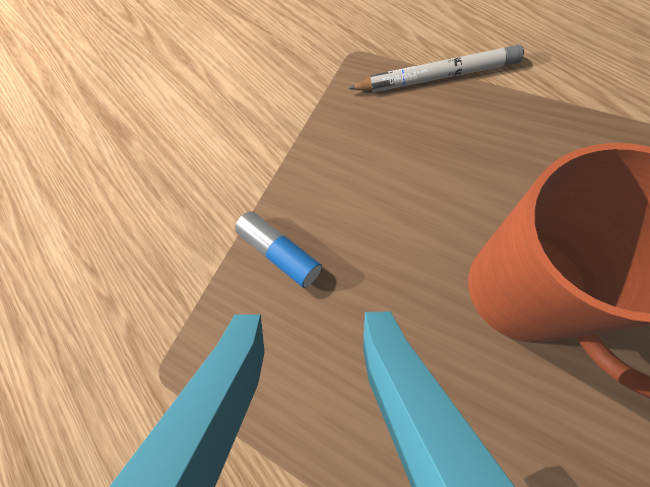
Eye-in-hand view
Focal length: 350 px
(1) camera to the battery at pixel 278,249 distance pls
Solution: 246 mm from the camera.
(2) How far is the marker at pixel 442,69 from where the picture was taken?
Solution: It's 284 mm away.
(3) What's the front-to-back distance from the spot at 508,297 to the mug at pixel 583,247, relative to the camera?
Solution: Around 35 mm deeper.
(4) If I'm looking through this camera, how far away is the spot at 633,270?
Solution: It's 176 mm away.
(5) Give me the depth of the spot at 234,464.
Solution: Roughly 226 mm from the viewpoint.
